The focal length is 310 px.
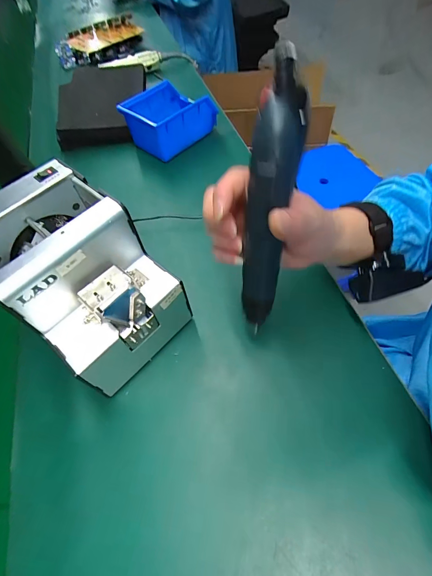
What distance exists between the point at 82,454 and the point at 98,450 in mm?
14

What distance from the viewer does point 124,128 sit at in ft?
1.773

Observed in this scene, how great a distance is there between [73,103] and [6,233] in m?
0.453

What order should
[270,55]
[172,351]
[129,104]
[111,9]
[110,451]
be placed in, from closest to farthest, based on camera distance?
[110,451]
[172,351]
[129,104]
[111,9]
[270,55]

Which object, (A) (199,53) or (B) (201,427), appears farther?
(A) (199,53)

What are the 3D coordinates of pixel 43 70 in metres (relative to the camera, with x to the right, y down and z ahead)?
(-0.443, -0.558, 0.789)

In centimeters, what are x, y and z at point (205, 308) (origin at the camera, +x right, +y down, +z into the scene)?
(-1.2, 2.5, 37.2)

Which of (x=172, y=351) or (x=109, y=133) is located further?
(x=109, y=133)

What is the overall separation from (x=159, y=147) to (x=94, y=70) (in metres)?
0.346

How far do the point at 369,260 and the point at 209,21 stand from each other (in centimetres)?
115.6

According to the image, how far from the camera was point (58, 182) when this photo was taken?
30.0 cm

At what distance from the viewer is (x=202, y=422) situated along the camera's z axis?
0.311m

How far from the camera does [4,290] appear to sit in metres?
0.231

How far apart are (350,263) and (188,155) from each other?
0.354 meters

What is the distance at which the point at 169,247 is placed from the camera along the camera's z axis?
430 millimetres

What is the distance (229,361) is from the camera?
33.1cm

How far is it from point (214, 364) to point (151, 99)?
18.72 inches

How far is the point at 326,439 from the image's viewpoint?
0.293 m

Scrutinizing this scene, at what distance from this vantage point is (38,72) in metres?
0.787

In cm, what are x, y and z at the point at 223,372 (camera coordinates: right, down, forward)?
(0.8, 9.0, 32.7)

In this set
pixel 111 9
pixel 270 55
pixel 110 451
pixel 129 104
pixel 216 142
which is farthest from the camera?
pixel 270 55

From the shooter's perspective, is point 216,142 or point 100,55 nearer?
point 216,142

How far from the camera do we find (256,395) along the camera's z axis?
31.6cm
